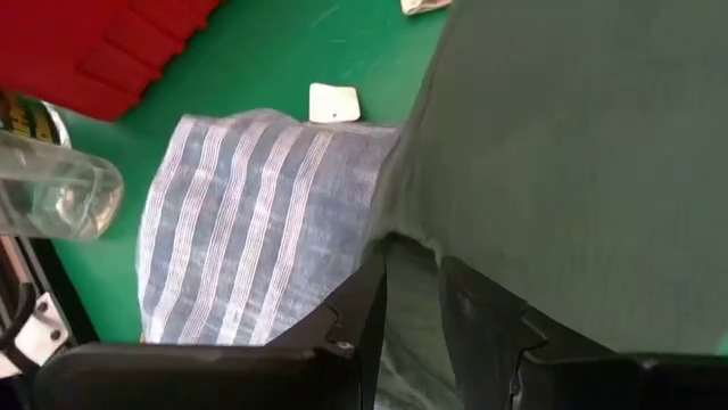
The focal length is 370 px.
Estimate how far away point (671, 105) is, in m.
0.203
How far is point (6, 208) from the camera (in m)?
0.278
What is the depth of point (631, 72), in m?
0.208
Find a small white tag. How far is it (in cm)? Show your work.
Location: (332, 100)
Endpoints: (309, 103), (357, 103)
Apparent span = 357 - 309 = 48 px
Real span ≈ 3.8 cm
Distance from the camera = focal length · real span / apparent span = 370 · 3.8 / 48 = 29.3 cm
